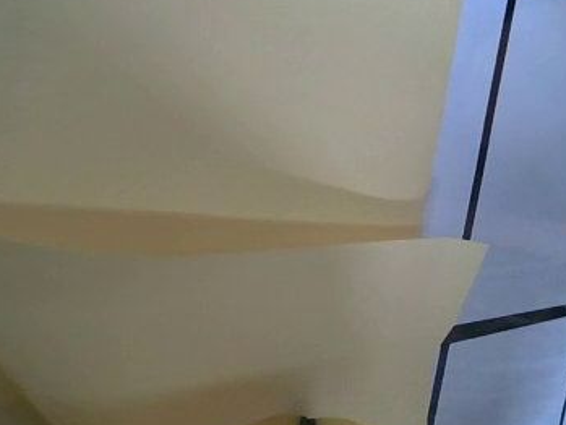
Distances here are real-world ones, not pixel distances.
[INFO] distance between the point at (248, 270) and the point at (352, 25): 3.8 cm
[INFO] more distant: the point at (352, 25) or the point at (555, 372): the point at (555, 372)
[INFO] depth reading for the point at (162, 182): 7.2 cm
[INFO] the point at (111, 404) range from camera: 7.2 cm
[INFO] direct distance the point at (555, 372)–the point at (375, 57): 14.3 cm
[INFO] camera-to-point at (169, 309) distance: 7.6 cm
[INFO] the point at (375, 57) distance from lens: 9.8 cm
